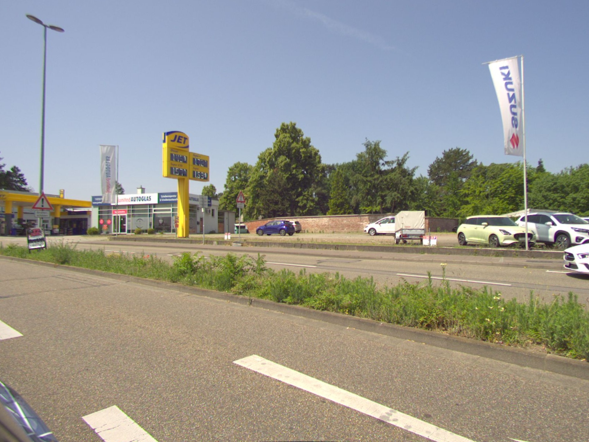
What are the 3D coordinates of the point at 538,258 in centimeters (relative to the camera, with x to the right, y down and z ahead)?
(952, 142, 1405)

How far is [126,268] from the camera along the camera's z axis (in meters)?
11.0

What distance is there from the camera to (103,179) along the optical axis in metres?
32.2

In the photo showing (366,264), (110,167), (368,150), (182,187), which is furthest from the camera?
(368,150)

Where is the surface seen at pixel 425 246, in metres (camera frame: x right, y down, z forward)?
(6.01, 1.15, 16.64)

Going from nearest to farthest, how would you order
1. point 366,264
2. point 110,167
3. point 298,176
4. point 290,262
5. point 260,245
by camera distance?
point 366,264, point 290,262, point 260,245, point 110,167, point 298,176

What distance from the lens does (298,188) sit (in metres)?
61.5

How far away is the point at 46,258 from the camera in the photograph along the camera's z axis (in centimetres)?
1478

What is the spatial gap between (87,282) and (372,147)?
36344 mm

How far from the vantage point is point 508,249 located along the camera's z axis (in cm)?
1505

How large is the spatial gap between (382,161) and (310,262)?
32090mm

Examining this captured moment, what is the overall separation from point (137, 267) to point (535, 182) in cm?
7326

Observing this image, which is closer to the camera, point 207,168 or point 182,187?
point 182,187

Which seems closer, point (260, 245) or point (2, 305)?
point (2, 305)

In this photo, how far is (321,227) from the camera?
153 ft

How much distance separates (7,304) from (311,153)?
59542mm

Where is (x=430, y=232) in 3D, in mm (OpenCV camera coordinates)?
(6220, 521, 16602)

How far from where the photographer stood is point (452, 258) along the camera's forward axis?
14636 mm

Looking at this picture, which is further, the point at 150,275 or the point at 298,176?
the point at 298,176

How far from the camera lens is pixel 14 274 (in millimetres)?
12141

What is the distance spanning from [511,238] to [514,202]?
6602cm

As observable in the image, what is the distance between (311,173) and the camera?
205 feet

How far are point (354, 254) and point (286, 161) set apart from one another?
44869 mm
